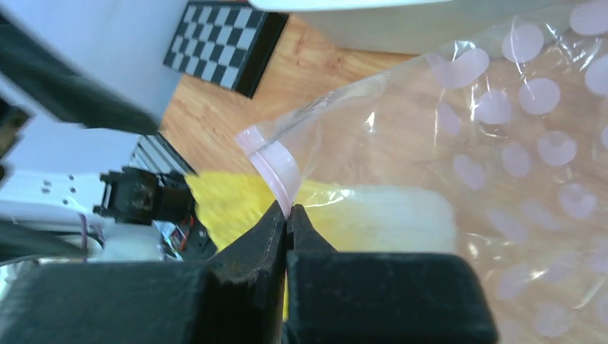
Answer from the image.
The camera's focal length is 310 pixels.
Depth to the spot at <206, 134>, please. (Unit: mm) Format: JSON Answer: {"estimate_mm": 595}
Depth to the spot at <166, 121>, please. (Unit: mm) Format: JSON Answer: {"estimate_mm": 708}
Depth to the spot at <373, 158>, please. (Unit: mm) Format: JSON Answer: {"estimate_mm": 332}
